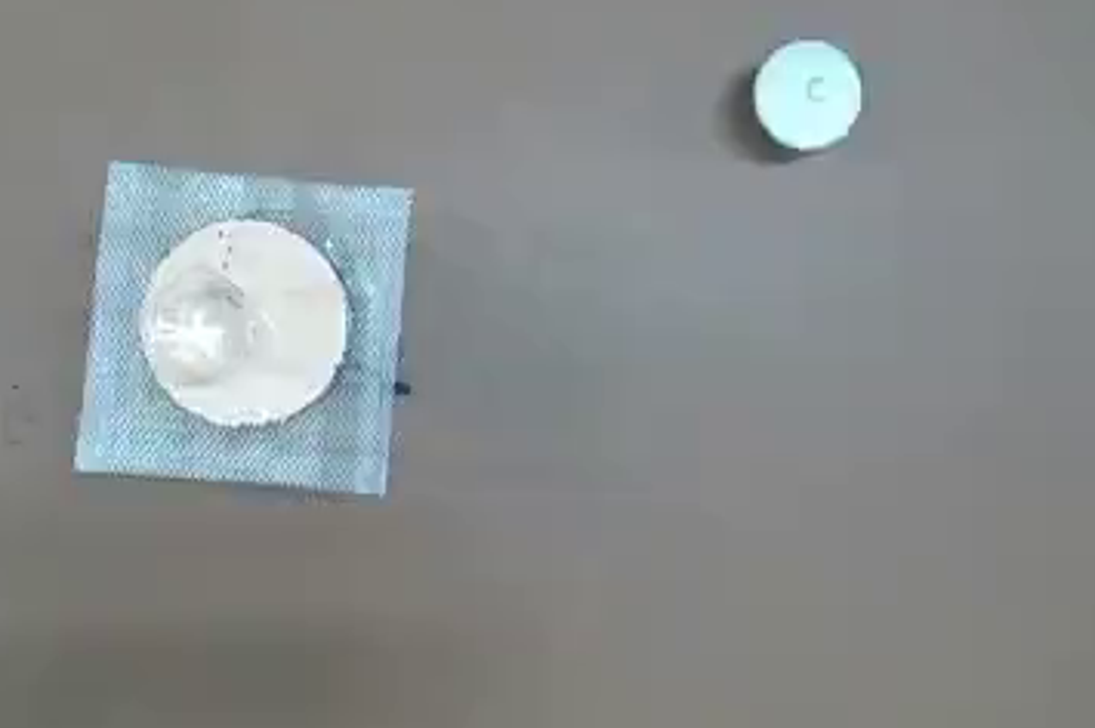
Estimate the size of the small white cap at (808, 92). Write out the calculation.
Physical size ~ 5.3 cm
Edge pixels: (808, 41), (808, 149)
Size in pixels = 149 - 41 = 108 px
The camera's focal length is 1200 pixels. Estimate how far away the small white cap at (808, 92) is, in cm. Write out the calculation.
Depth = focal length * physical size / size in pixels = 1200 * 5.3 / 108 = 58.9 cm
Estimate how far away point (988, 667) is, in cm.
61.7
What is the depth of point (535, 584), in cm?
61.7
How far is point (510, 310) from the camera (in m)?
0.62
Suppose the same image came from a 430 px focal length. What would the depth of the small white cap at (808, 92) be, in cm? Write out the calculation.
Depth = focal length * physical size / size in pixels = 430 * 5.3 / 108 = 21.1 cm
